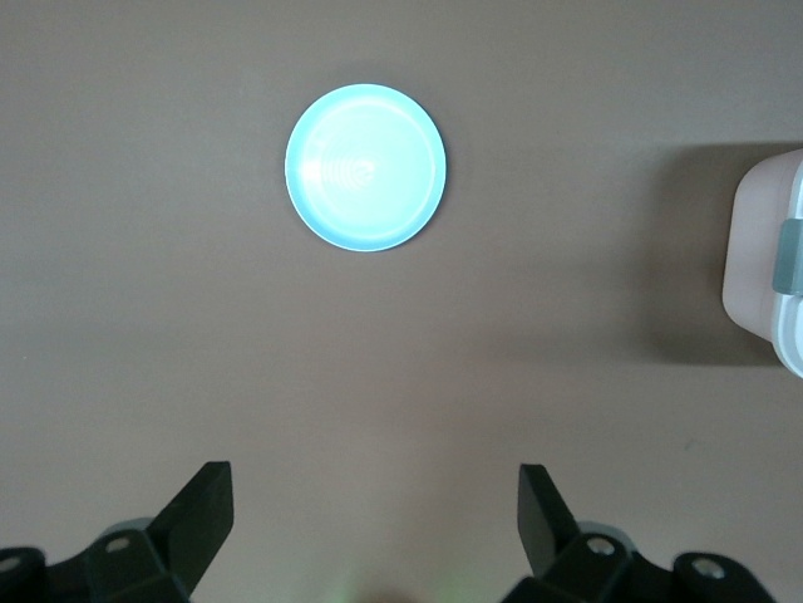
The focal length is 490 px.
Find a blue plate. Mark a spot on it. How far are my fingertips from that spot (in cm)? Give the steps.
Where the fingertips would meet: at (374, 491), depth ≈ 16.4 cm
Blue plate: at (364, 168), depth ≈ 56.4 cm
Ahead = object depth − fingertip depth = 56.4 − 16.4 = 40.0 cm
Right of the fingertips ≈ -3.7 cm
Down from the fingertips ≈ -22.2 cm
Distance = √(ahead² + right² + down²) = √(40.0² + (-3.7)² + (-22.2)²) = 45.9 cm
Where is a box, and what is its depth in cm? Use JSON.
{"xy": [768, 270], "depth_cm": 46.2}
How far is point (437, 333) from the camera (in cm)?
60.5
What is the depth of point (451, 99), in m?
0.549
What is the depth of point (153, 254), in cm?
60.9
